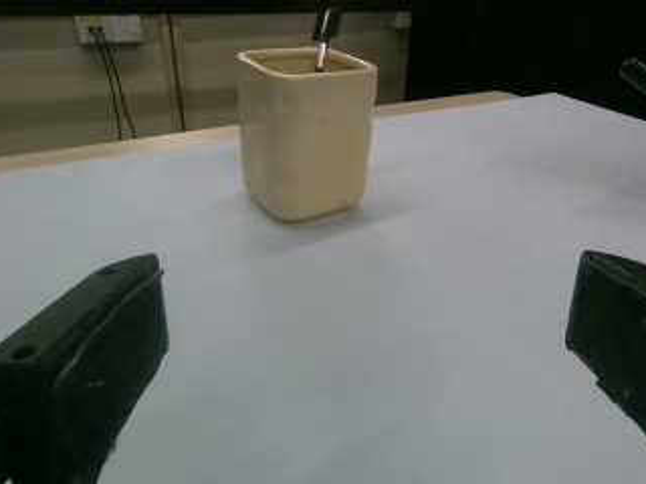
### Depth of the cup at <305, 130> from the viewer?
Maybe 28.6 centimetres.

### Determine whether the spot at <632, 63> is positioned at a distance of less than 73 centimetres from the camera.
yes

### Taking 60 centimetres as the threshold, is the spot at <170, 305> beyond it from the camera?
no

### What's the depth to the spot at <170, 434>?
Its depth is about 18.5 centimetres.

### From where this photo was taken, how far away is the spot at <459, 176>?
The spot at <459, 176> sits about 41.8 centimetres away.

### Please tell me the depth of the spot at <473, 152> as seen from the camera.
46.9 centimetres from the camera.

